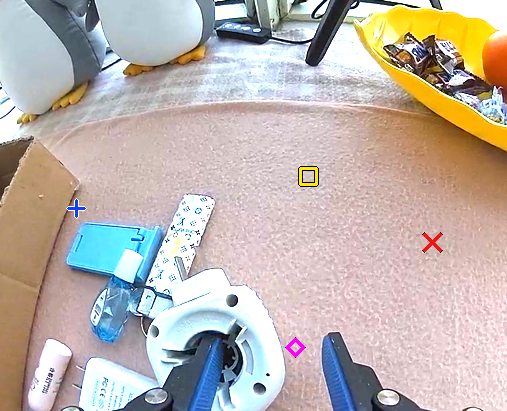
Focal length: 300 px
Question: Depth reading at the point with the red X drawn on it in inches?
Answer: 6.1 inches.

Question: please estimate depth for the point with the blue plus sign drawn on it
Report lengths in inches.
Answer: 8.7 inches.

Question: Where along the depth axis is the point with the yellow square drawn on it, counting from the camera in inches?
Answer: 7.6 inches.

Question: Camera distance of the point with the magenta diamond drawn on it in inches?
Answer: 5.5 inches.

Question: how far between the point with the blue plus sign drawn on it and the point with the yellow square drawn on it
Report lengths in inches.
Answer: 7.4 inches.

